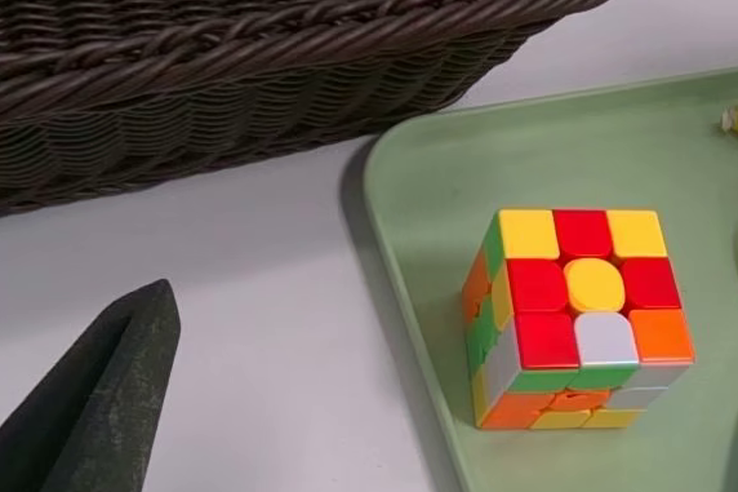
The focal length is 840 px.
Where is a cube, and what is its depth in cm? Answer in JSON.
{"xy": [572, 305], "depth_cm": 25.1}
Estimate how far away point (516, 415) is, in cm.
27.6
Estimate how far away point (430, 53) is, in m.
0.267
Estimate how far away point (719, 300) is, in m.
0.328
